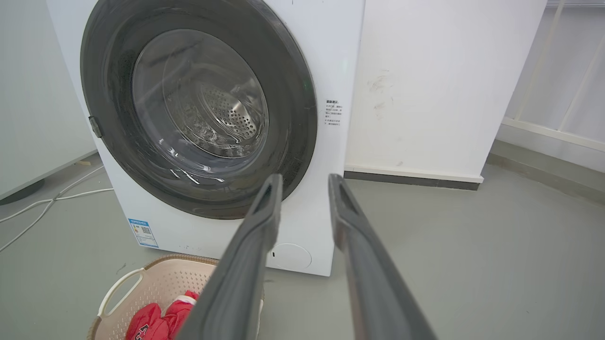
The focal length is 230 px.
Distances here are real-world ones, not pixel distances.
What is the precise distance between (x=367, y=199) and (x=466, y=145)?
0.490 m

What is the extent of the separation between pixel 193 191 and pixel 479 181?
3.887 ft

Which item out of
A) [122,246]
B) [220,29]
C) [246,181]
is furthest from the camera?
[122,246]

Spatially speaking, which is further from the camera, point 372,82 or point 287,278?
point 372,82

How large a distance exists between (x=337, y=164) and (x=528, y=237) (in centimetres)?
89.0

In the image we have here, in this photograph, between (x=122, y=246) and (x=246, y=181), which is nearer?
(x=246, y=181)

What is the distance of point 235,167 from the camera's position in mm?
553

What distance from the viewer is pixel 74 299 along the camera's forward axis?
61.1 centimetres

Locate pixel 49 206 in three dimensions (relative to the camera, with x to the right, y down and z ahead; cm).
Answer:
(-106.7, 16.5, 95.1)

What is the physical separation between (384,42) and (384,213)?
26.07 inches

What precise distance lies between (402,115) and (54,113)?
1.575 meters

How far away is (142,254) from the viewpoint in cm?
75.1

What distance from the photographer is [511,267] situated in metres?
0.718

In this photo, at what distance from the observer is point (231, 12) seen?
353 mm

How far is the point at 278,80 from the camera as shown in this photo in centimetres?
39.6

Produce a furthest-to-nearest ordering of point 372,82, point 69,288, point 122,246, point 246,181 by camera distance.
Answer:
point 372,82, point 122,246, point 69,288, point 246,181

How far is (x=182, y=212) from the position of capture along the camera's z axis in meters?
0.627

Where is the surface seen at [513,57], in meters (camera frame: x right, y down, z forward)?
(0.789, -0.408, 0.824)

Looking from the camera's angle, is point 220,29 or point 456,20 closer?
point 220,29

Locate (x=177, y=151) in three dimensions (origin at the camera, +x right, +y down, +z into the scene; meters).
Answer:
(-0.301, -0.040, 0.571)

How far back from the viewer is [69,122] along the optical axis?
3.655 feet

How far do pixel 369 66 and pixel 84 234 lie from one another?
1.240 m

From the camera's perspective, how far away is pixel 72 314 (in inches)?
22.56
